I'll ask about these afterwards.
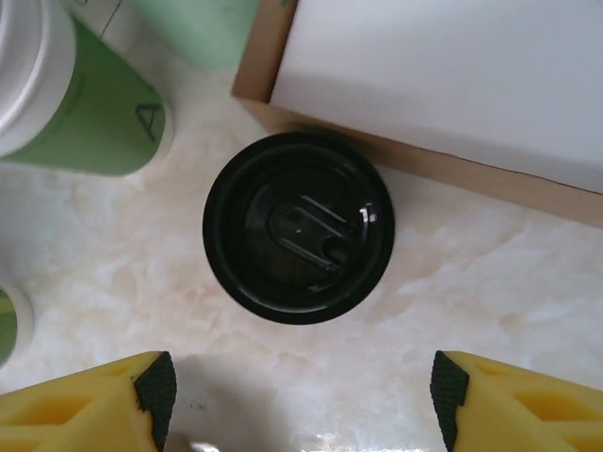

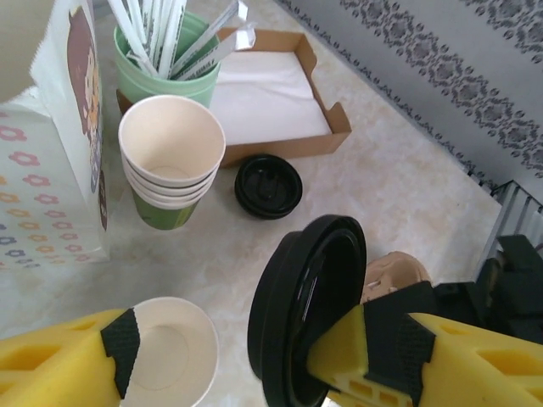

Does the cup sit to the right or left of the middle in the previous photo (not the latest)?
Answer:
left
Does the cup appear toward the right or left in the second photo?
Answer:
left
